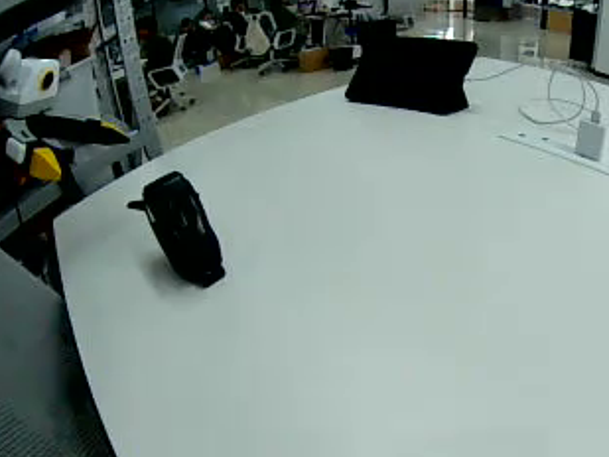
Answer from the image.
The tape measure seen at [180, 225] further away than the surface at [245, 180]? no
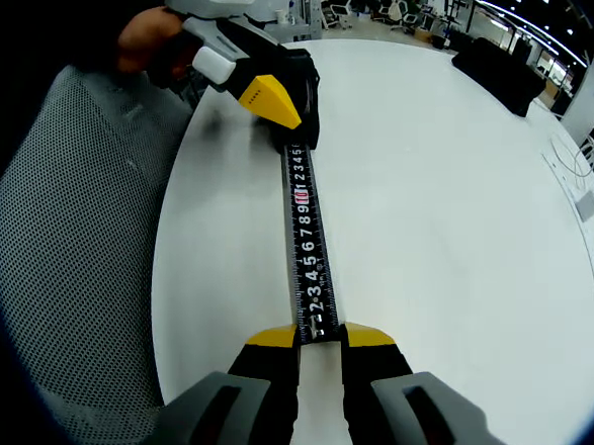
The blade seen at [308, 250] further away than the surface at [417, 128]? no
